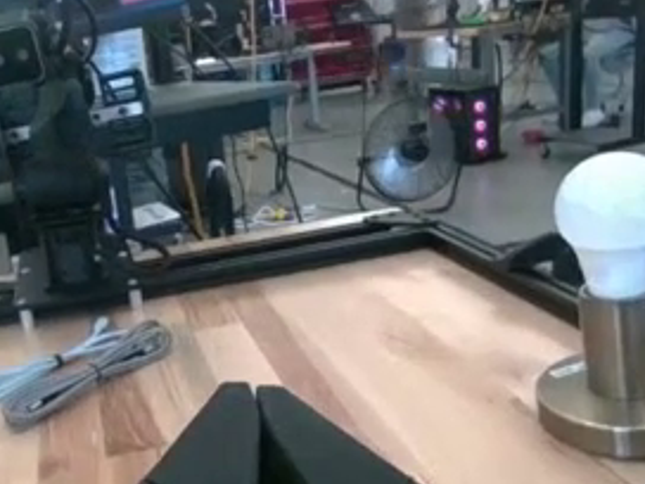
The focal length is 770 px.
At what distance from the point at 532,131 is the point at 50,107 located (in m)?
4.49

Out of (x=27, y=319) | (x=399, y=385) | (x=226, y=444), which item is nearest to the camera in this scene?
(x=226, y=444)

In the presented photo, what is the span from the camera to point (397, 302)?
680mm

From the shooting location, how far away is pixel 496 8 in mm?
4603

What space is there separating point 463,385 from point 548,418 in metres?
0.07

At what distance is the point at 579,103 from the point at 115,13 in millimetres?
3823

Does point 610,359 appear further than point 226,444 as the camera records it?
Yes

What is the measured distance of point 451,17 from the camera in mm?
4600

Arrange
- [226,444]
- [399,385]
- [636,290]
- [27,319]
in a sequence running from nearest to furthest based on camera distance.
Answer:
[226,444], [636,290], [399,385], [27,319]

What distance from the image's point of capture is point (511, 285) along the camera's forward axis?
2.248 ft

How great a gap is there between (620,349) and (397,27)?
443.5cm

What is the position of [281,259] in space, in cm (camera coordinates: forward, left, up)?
(78.0, 4.5, -1.8)

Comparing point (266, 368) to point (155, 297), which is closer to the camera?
point (266, 368)

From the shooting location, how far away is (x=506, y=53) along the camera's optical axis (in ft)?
16.05

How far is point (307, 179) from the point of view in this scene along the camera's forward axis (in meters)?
4.17

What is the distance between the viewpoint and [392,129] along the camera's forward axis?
406.9 cm

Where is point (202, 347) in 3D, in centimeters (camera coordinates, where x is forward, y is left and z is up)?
(61.1, 9.8, -8.5)

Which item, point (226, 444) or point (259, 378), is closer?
point (226, 444)

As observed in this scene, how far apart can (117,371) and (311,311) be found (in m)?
0.18

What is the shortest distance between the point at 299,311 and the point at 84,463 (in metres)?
0.26

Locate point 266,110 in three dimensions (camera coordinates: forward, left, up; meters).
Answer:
(1.218, 0.092, 0.205)

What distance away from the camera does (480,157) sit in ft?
14.91

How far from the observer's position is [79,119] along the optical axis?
0.56 m
